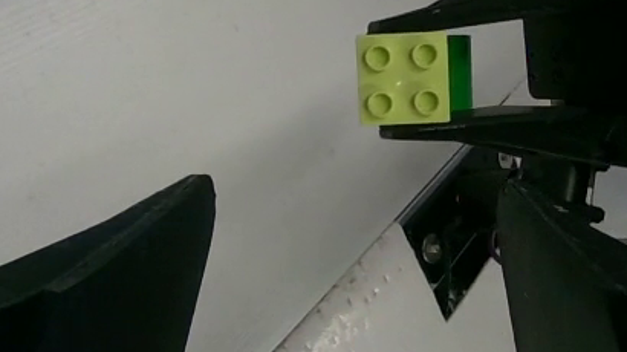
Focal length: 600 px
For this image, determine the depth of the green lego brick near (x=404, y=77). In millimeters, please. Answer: 201 millimetres
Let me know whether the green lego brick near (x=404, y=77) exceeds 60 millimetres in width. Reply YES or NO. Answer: NO
